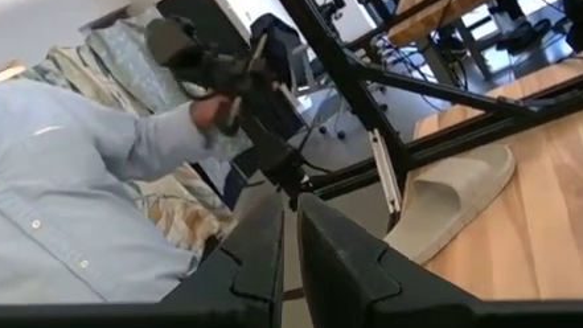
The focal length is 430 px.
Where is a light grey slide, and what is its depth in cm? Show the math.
Pixel: (462, 184)
Opposite edges: (425, 172), (470, 220)
Size in the image = √((470 − 425)² + (220 − 172)²) = 66 px
Real size ≈ 9.0 cm
Depth = focal length × real size / size in the image = 430 × 9.0 / 66 = 58.6 cm
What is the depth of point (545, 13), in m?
2.273
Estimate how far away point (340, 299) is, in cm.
7.1
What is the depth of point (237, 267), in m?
0.068
